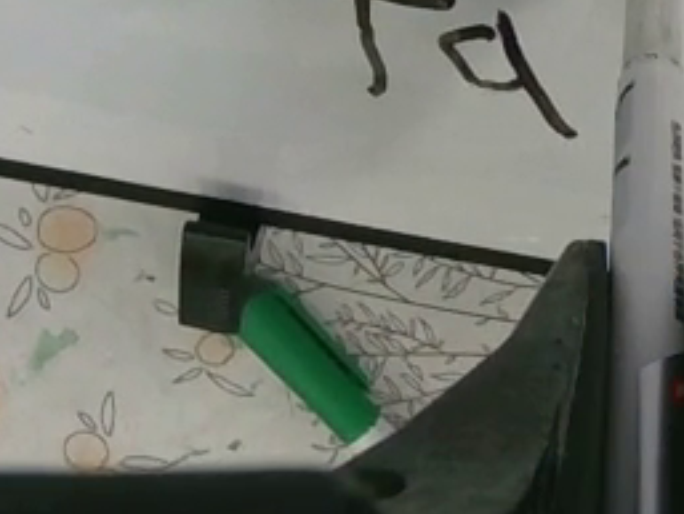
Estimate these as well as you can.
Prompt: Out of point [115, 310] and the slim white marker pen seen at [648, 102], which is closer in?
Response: the slim white marker pen seen at [648, 102]

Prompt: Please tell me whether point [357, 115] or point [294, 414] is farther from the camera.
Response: point [294, 414]

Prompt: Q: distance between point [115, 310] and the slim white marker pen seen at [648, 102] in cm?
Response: 17.4 centimeters

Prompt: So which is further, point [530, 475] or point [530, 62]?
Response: point [530, 62]

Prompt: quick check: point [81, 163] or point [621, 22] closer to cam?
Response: point [621, 22]

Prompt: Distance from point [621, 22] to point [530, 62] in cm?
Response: 2.0 centimeters

